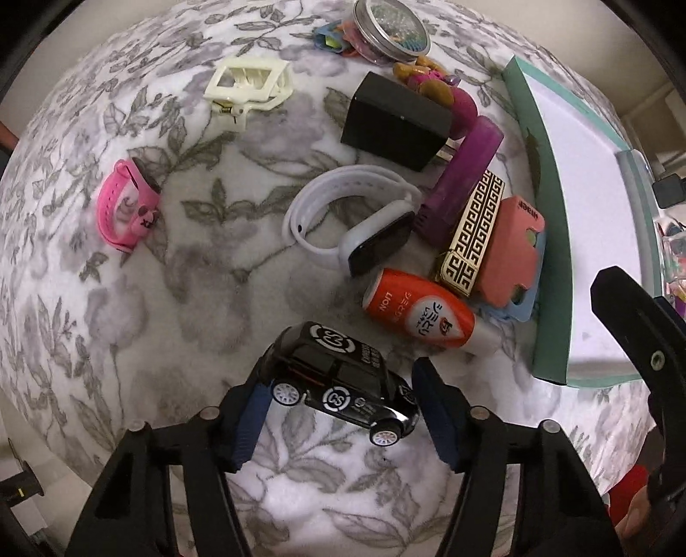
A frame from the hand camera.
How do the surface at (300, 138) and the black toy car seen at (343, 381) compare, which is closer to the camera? the black toy car seen at (343, 381)
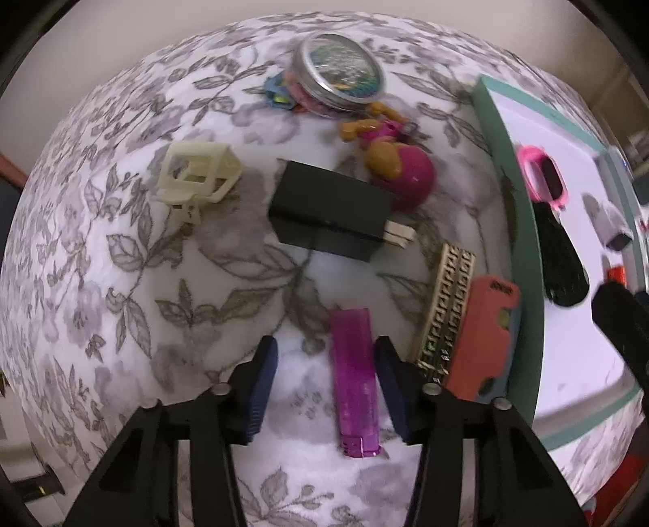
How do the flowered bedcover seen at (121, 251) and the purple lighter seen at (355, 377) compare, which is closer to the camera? the purple lighter
